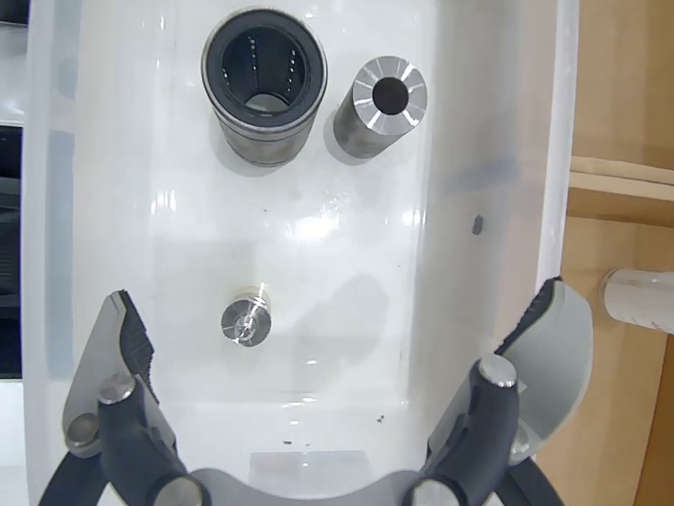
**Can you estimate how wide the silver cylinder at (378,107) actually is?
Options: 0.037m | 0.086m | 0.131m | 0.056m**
0.037m

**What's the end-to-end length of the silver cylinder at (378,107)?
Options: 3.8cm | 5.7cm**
5.7cm

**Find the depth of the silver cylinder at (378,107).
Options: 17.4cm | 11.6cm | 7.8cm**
17.4cm

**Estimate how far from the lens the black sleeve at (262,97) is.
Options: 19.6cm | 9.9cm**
19.6cm

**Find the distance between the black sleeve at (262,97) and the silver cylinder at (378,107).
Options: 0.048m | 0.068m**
0.068m

